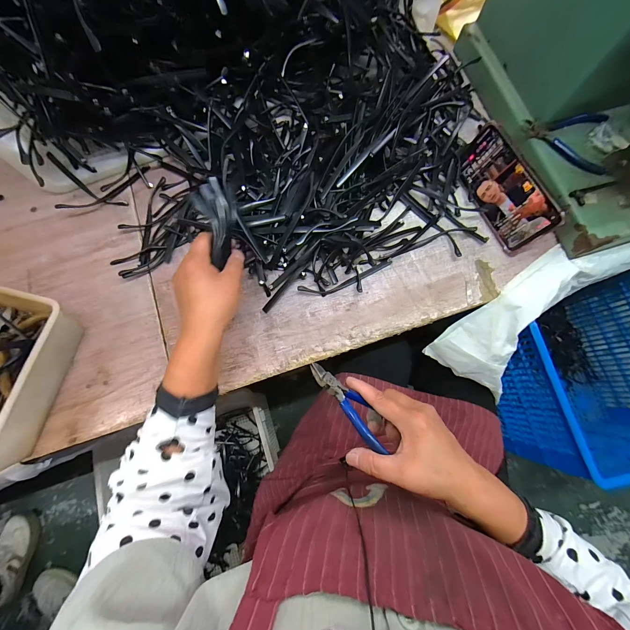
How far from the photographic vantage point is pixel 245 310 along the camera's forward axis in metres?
0.391

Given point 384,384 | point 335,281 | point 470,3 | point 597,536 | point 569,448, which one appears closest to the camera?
point 335,281

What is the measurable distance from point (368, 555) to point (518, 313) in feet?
1.165

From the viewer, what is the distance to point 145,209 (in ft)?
1.401

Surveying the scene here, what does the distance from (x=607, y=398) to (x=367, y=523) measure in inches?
51.34

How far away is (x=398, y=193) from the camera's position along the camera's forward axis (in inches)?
16.77

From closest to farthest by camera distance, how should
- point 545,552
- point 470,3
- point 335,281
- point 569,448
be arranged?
point 545,552
point 335,281
point 470,3
point 569,448

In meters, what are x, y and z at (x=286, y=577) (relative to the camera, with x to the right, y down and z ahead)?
(-0.020, 0.181, 0.198)

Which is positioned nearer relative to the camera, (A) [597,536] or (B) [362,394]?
(B) [362,394]

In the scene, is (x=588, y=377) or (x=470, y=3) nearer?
(x=470, y=3)

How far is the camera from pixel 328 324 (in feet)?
1.266

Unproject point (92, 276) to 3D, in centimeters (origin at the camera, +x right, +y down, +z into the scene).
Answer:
(-31.4, -5.5, 40.6)

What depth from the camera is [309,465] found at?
400 millimetres

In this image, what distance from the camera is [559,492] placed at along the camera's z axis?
1.010 metres

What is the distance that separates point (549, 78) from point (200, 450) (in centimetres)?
63.3

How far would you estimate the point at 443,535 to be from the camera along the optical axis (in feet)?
0.766

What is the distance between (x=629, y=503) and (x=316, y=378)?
1423mm

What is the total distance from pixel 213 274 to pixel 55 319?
0.641ft

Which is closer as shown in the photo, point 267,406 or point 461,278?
point 461,278

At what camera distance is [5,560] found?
0.871 m

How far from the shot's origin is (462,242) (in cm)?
41.9

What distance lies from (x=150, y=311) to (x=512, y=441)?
109.1cm

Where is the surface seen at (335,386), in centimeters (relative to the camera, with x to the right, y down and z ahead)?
(2.0, 7.1, 28.4)
